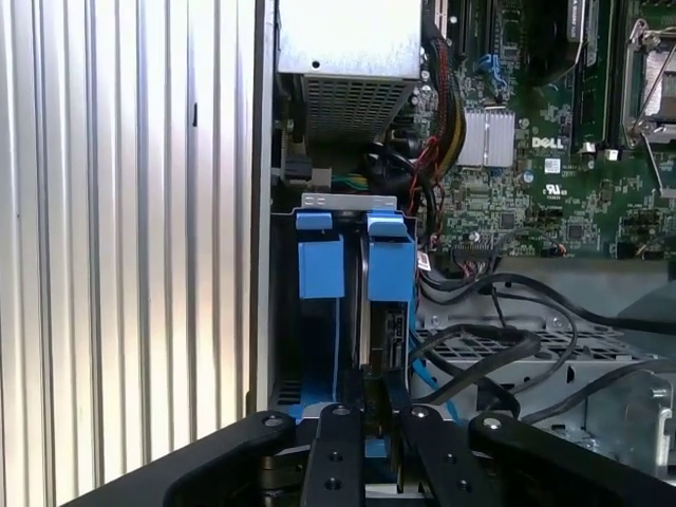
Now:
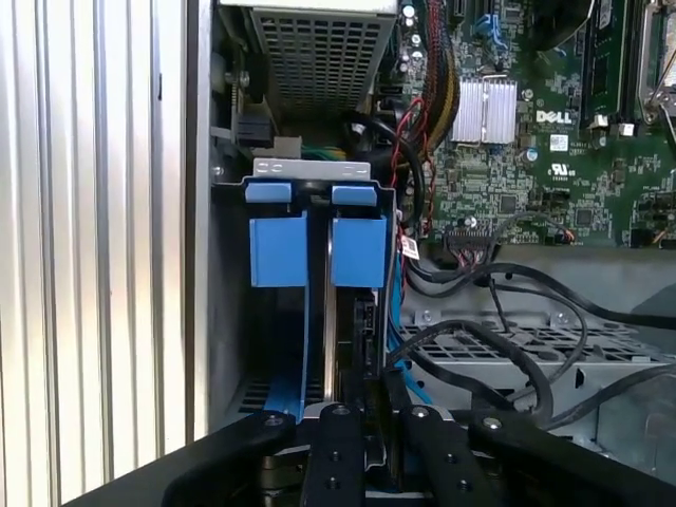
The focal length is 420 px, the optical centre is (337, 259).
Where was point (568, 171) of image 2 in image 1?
[561, 191]
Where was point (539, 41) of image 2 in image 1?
[534, 78]
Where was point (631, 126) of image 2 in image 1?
[615, 151]
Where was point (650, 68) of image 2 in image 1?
[632, 99]
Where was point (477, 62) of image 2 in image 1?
[480, 95]
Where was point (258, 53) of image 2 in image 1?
[299, 101]
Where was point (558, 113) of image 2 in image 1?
[551, 139]
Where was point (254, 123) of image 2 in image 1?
[298, 161]
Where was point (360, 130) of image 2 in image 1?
[376, 156]
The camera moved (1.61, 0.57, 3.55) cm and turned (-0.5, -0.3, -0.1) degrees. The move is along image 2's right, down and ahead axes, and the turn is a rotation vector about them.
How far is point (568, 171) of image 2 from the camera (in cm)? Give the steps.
In image 1: (561, 191)
Lens distortion: small
Without the rotation = (561, 191) rotated by (0.5, 0.3, 0.1) degrees = (564, 187)
Shift in y = 187 - 171 = 16 px
Pixels from centre = 187 - 259 = -72 px
Depth = (focal length * move down - pixels from centre * move ahead) / shift = (420 * 0.57 - (-72) * 3.55) / 16 = (239.4 - (-255.6)) / 16 = 495 / 16 = 30.9 cm
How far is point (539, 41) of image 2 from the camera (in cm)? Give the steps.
In image 1: (534, 78)
Lens distortion: small
Without the rotation = (534, 78) rotated by (0.5, 0.3, 0.1) degrees = (538, 74)
Shift in y = 74 - 41 = 33 px
Pixels from centre = 74 - 259 = -185 px
Depth = (focal length * move down - pixels from centre * move ahead) / shift = (420 * 0.57 - (-185) * 3.55) / 33 = (239.4 - (-656.75)) / 33 = 896.15 / 33 = 27.2 cm
